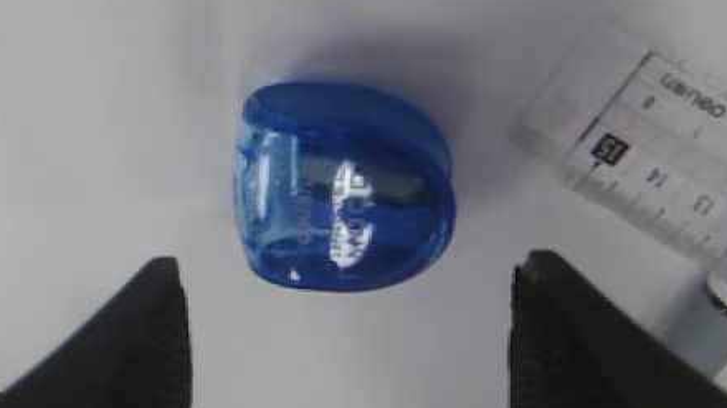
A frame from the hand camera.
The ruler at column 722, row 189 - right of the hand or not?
Yes
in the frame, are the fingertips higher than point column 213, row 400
Yes
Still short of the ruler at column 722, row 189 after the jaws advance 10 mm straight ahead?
Yes
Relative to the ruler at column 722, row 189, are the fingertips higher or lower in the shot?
Lower
